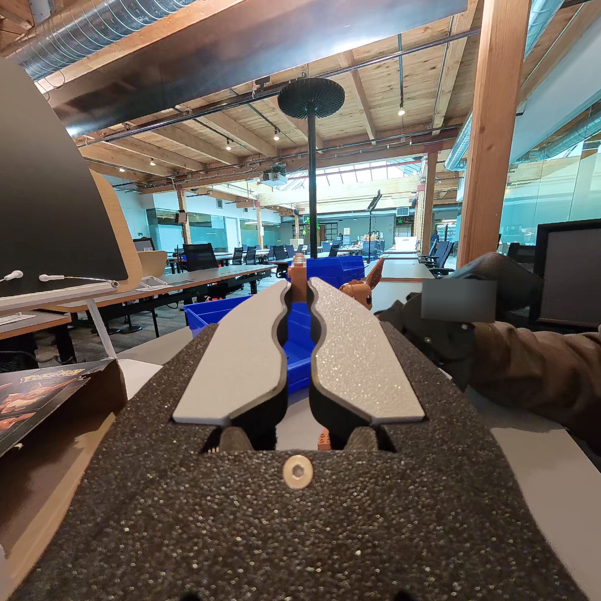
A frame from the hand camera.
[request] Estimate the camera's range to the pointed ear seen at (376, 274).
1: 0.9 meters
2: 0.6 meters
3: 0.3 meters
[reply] 2
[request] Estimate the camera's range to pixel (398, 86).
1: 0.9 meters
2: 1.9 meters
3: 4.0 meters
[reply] 3
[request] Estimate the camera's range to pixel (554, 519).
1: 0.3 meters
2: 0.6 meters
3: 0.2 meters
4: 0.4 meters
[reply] 3
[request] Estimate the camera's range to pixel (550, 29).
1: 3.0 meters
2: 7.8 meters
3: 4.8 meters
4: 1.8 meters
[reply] 1
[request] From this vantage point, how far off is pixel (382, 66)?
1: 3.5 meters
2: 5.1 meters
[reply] 1
